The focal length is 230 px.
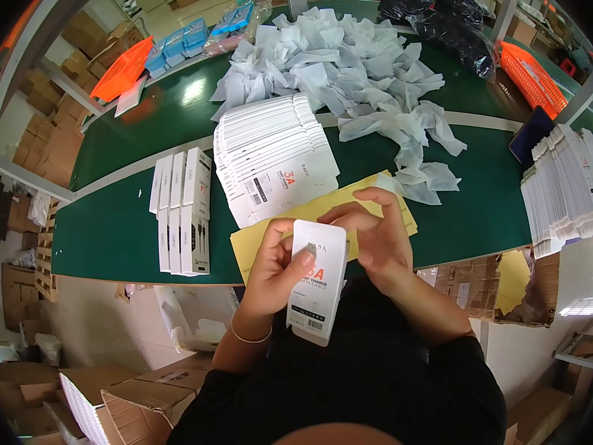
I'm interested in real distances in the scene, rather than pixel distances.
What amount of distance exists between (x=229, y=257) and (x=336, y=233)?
263 millimetres

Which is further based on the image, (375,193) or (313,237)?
(313,237)

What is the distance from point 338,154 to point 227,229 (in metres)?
0.258

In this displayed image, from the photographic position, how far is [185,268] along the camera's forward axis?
1.149 ft

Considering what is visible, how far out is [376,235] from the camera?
0.246 m

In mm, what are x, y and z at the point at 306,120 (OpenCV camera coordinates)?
(17, -183, 380)

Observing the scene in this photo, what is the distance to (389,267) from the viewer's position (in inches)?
8.15

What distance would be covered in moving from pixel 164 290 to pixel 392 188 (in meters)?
1.172

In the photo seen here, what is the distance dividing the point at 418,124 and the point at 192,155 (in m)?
0.432

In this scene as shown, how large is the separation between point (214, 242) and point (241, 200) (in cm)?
10.2

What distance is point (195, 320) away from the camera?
1024mm

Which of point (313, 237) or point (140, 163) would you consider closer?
point (313, 237)

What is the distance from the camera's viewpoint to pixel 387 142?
0.405m

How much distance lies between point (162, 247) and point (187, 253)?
0.064 m

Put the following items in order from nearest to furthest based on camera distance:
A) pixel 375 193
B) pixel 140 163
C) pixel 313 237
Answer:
pixel 375 193 < pixel 313 237 < pixel 140 163

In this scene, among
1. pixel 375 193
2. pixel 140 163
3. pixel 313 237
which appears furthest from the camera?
pixel 140 163

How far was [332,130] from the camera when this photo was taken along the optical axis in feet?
1.447

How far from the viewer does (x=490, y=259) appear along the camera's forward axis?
0.556 meters

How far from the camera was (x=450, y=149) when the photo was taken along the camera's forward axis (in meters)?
0.366

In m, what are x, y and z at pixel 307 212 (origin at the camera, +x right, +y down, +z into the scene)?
(0.019, -0.018, 0.408)

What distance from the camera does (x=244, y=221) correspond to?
410 mm

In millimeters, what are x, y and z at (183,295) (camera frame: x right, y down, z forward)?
(-603, 385, 1063)
